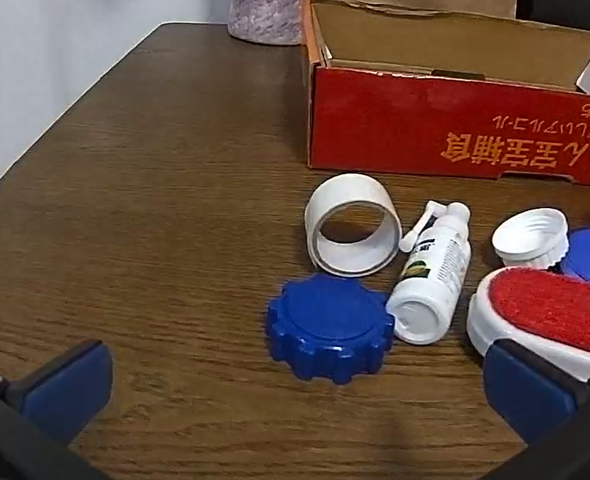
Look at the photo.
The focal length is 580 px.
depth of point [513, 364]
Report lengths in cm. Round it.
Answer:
~12 cm.
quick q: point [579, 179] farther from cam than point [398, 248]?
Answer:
Yep.
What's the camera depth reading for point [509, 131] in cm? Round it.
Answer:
~36 cm.
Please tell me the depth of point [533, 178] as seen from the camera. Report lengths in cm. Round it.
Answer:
~39 cm.
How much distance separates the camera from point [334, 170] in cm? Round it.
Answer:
~38 cm.
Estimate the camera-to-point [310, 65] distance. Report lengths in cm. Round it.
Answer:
~35 cm.
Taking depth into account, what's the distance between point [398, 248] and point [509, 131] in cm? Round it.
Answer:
~14 cm.
